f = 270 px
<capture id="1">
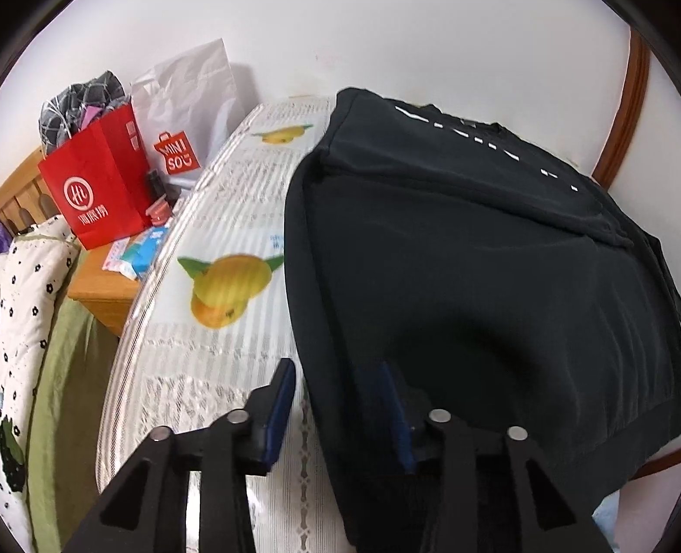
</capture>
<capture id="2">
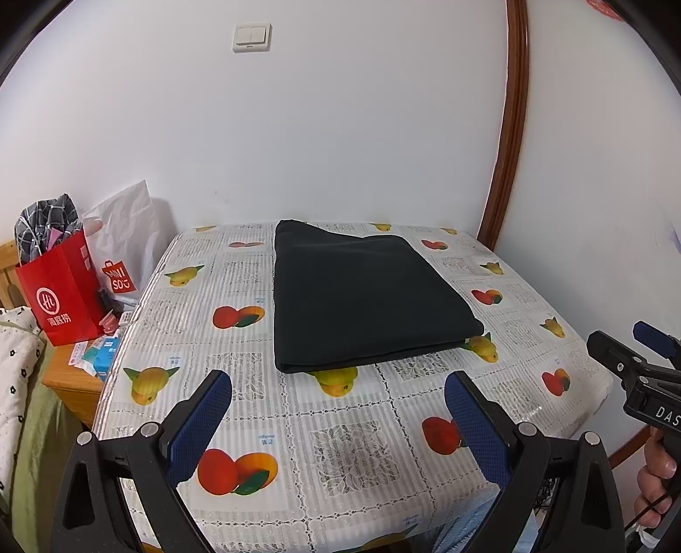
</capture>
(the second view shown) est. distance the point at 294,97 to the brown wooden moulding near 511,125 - 27 inches
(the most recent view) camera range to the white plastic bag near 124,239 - 19 inches
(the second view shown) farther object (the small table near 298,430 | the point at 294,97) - The point at 294,97
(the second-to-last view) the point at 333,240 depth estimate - 7 inches
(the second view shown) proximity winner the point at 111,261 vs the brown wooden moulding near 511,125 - The point at 111,261
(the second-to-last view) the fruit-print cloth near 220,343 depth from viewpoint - 5 inches
